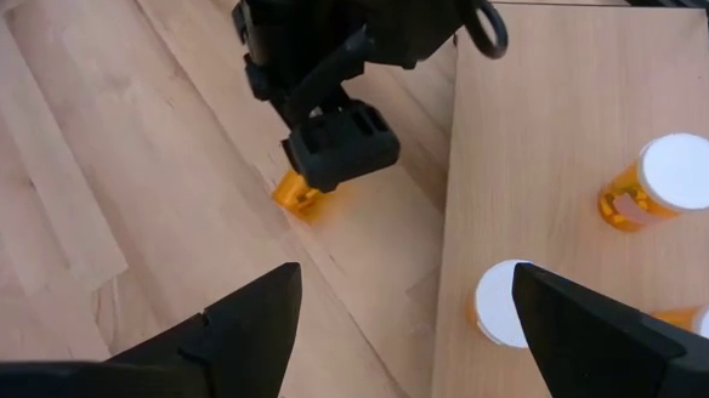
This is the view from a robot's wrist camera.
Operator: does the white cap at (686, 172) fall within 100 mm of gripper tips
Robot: no
